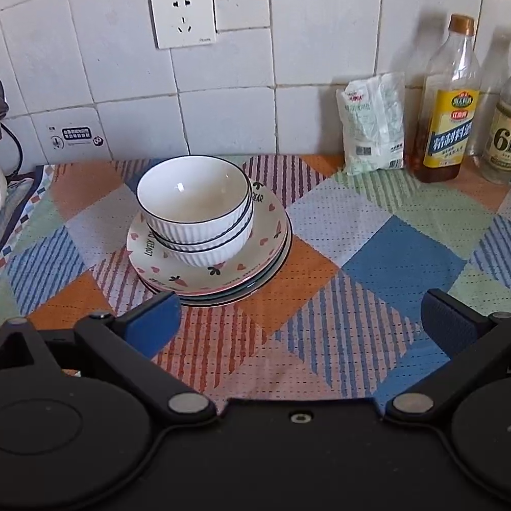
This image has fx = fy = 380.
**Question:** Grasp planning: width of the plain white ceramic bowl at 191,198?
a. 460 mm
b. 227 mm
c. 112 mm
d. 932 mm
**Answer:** c. 112 mm

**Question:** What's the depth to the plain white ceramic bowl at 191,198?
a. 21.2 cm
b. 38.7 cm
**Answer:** b. 38.7 cm

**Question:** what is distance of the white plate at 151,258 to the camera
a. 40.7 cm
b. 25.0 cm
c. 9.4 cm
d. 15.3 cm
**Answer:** a. 40.7 cm

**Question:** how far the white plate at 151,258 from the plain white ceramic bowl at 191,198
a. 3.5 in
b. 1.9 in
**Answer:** a. 3.5 in

